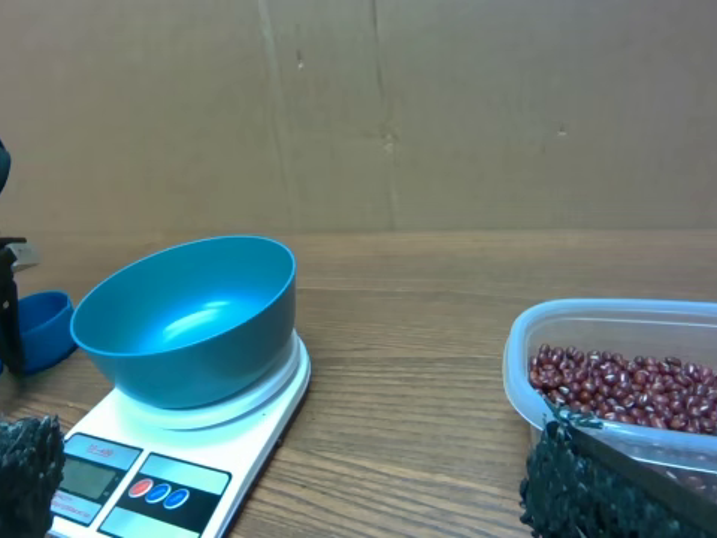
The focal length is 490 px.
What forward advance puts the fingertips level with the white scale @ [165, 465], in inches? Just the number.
6.2

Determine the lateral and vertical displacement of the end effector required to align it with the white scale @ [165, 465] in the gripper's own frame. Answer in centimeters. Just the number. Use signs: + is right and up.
-9.0, -17.5

